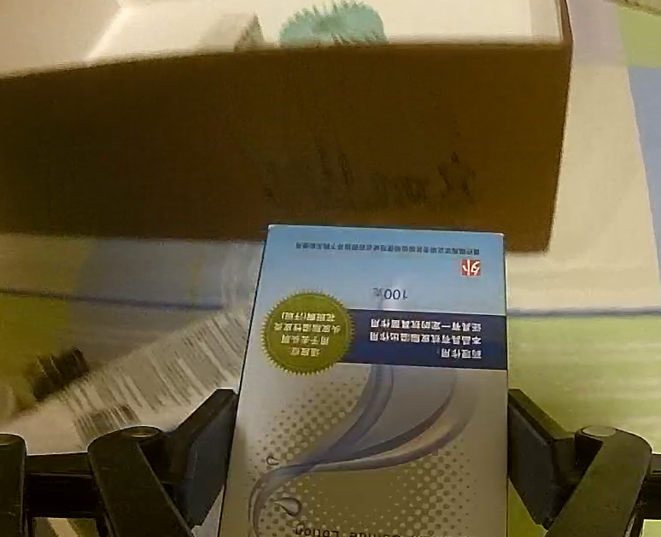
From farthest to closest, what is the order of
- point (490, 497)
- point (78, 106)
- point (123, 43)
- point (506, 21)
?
point (123, 43) > point (506, 21) > point (78, 106) > point (490, 497)

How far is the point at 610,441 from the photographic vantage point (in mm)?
89

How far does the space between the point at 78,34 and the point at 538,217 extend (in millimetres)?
374

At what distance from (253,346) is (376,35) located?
264 mm

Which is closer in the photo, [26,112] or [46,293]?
[26,112]

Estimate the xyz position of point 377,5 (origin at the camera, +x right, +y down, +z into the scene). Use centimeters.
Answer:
(3.2, -18.5, 42.3)

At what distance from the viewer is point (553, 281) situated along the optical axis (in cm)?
27.5

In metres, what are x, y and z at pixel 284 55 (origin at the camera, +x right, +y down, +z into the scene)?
(-0.016, -0.074, 0.213)

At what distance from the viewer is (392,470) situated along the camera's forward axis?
120mm

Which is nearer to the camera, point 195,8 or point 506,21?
point 506,21

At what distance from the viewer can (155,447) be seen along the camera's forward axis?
0.324ft

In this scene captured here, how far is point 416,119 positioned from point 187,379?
14.0cm

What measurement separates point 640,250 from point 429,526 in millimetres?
213

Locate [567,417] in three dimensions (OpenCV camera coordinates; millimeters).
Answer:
(94, 60, 238)

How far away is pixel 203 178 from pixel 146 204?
45 mm

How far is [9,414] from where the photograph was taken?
252 millimetres

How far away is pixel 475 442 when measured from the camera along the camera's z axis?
121 millimetres

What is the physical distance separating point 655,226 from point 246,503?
0.24 metres

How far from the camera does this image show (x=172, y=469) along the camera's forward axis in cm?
9.8

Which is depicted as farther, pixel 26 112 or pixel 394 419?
pixel 26 112

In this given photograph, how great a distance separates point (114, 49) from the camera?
1.502 ft

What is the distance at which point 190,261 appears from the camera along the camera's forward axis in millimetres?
321

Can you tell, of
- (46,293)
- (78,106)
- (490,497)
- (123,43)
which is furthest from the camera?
(123,43)
